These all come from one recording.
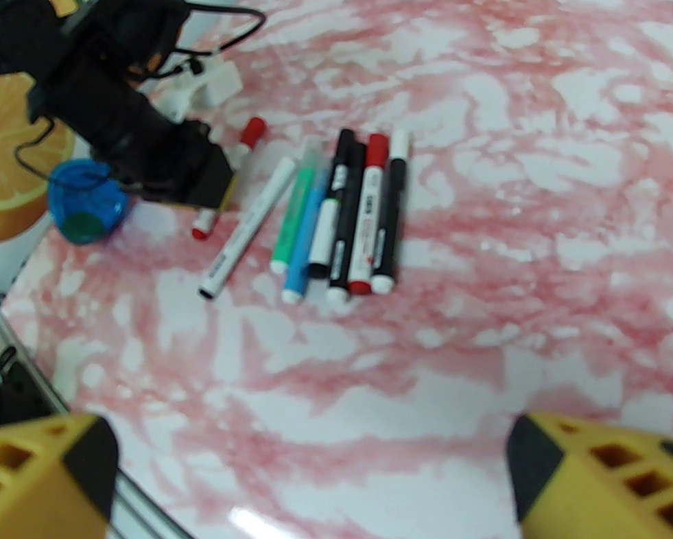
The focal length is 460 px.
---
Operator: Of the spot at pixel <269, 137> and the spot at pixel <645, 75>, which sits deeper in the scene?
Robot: spot at pixel <269, 137>
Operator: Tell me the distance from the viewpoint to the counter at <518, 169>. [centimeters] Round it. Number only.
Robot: 33
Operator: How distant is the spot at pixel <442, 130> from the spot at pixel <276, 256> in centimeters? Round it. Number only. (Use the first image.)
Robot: 18
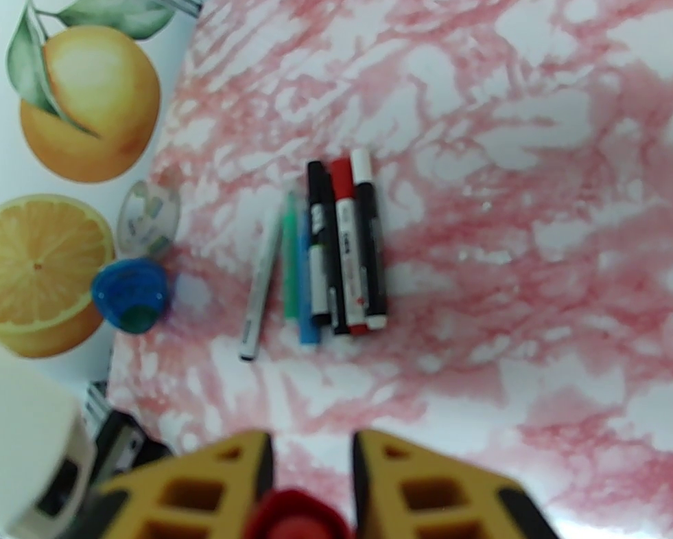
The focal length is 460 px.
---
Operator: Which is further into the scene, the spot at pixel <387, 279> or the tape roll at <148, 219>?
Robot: tape roll at <148, 219>
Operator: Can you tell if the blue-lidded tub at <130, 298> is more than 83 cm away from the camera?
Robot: nope
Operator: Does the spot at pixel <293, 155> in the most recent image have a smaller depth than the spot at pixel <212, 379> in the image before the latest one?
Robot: nope
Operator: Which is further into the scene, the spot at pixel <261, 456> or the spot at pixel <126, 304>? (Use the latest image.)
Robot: spot at pixel <126, 304>
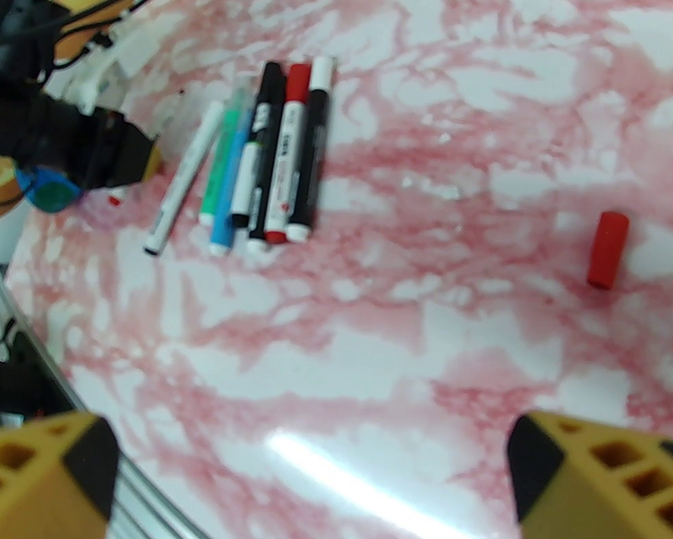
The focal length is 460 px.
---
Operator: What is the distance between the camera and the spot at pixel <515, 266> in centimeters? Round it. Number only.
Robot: 23
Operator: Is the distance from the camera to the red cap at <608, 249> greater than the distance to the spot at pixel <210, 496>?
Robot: nope
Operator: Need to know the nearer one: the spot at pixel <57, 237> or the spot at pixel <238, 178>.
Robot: spot at pixel <238, 178>
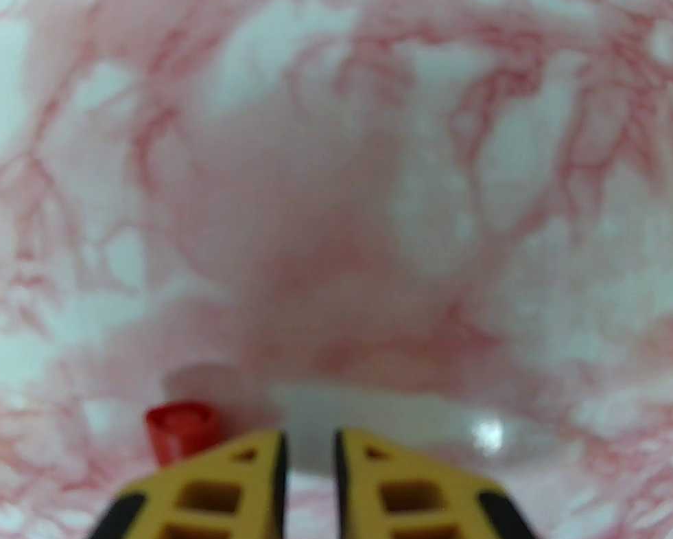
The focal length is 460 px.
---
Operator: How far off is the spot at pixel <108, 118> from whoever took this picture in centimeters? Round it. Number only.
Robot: 9
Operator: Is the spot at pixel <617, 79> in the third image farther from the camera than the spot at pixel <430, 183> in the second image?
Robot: nope
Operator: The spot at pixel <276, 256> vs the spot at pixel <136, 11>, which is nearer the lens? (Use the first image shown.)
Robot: spot at pixel <136, 11>
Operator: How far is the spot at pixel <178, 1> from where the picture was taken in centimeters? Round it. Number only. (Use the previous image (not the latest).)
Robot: 50
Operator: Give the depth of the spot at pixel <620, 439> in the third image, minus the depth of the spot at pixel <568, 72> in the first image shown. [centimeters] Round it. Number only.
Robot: -28
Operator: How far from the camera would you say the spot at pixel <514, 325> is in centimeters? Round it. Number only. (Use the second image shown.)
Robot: 27
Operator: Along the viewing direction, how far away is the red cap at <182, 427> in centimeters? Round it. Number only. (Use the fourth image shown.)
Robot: 9
